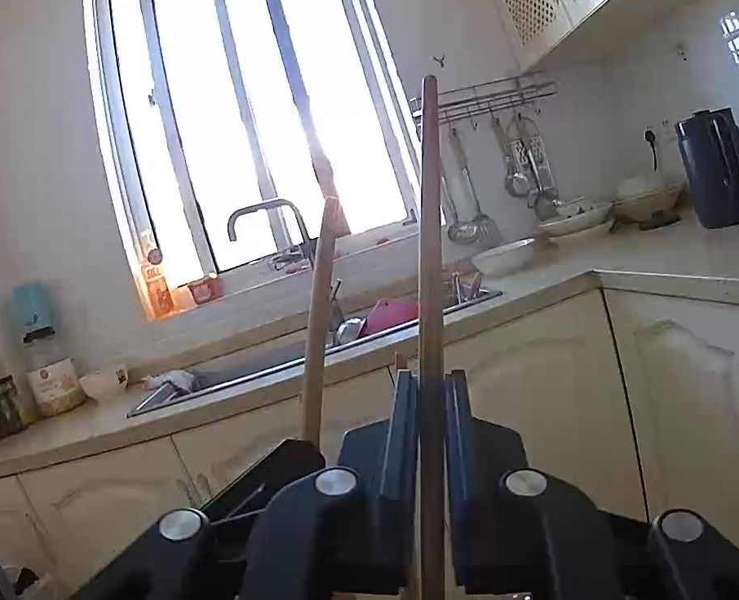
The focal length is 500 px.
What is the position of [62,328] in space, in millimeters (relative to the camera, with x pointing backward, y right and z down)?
(-1330, -945, 104)

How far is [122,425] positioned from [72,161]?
0.896 metres

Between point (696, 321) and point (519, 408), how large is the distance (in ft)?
1.252

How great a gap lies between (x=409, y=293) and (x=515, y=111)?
0.649 m

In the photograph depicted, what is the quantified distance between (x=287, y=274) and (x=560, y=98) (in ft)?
3.290

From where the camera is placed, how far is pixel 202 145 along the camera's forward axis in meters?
1.468

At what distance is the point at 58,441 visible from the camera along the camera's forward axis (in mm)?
902

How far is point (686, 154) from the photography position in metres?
0.820

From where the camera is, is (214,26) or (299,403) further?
(214,26)

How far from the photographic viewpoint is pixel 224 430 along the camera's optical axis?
0.865 m

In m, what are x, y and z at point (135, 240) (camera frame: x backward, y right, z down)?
(-1.418, -0.722, -0.166)

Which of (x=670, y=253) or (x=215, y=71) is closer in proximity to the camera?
(x=670, y=253)

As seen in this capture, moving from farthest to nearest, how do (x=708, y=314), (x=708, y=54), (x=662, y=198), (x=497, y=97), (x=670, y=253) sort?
(x=497, y=97), (x=662, y=198), (x=708, y=54), (x=670, y=253), (x=708, y=314)

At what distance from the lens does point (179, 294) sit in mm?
1433

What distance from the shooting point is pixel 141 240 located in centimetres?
143.0

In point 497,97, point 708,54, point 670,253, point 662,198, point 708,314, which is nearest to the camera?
point 708,314

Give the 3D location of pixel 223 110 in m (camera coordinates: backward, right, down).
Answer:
(-1.463, -0.474, -0.586)

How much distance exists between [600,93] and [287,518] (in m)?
1.683

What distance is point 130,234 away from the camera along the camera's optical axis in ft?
4.601

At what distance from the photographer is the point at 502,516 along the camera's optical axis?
76 mm

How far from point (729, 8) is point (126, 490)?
5.607 feet

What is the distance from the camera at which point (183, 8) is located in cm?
141.5

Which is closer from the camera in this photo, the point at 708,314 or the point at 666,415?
the point at 708,314
